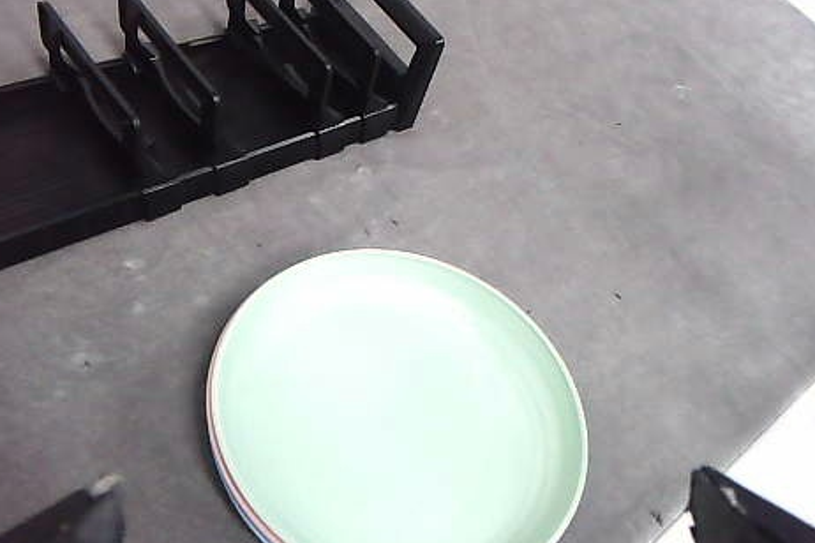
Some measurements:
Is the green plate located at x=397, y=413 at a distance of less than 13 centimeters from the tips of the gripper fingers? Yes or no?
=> No
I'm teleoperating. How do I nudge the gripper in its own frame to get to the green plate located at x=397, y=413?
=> Left 0.7 centimeters, then down 14.4 centimeters, then forward 29.4 centimeters
